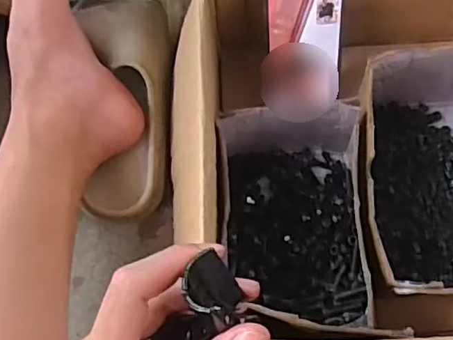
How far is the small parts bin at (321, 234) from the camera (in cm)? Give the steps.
Opposite edges: (268, 107), (321, 332)
True span ≈ 20.7 cm
Span in pixels = √((321 − 268)² + (332 − 107)²) = 231 px
Focal length ≈ 550 px
Distance = focal length × true span ÷ span in pixels = 550 × 20.7 ÷ 231 = 49.3 cm
